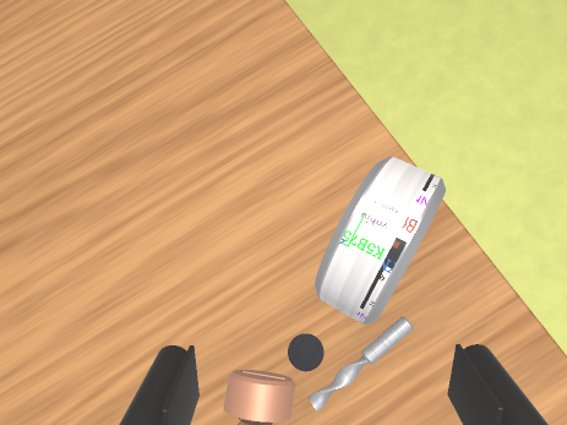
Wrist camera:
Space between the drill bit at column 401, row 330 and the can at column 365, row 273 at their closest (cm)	1.5
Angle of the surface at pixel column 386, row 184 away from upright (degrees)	69
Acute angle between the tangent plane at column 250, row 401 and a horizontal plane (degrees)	1
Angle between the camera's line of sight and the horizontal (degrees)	69
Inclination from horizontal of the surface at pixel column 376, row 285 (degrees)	39
